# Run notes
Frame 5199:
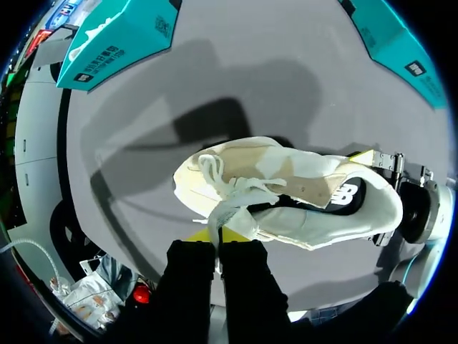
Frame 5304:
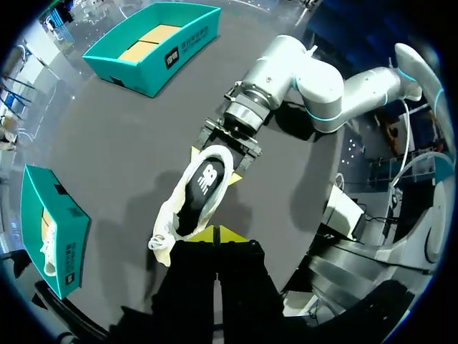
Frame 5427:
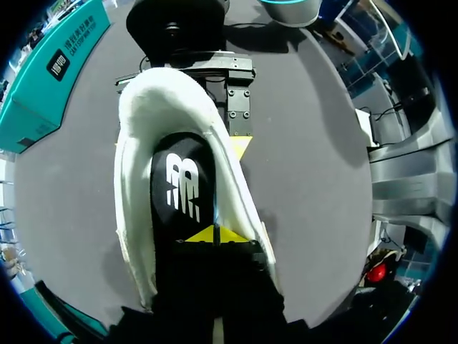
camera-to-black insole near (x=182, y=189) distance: 13.0 cm
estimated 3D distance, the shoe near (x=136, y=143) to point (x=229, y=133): 7.3 cm
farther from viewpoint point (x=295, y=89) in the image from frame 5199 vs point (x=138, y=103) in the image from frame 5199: Point (x=138, y=103) in the image from frame 5199
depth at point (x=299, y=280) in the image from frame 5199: 22.3 cm
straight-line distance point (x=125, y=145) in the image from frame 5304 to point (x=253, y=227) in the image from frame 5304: 39.4 cm
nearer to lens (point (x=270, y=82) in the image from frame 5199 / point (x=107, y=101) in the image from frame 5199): Point (x=270, y=82) in the image from frame 5199
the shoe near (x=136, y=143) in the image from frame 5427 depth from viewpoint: 8.7 cm
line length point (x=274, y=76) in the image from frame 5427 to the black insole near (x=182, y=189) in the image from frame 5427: 22.2 cm
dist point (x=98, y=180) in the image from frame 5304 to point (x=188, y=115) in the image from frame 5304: 31.3 cm
